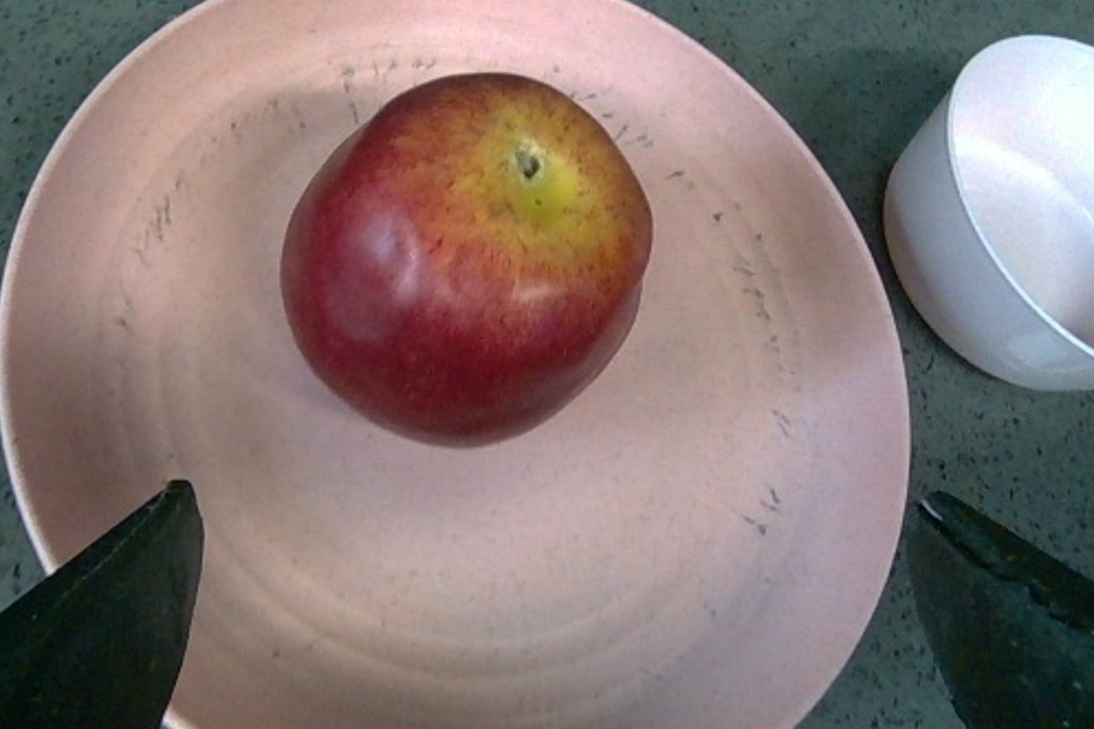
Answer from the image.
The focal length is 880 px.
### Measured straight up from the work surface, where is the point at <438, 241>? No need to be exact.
approx. 0.07 m

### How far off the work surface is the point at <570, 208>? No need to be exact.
approx. 0.07 m

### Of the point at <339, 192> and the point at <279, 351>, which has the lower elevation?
the point at <279, 351>

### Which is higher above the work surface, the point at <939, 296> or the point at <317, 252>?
the point at <317, 252>

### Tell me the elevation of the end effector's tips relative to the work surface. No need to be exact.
approx. 0.11 m

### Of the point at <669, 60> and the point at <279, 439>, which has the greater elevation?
the point at <669, 60>

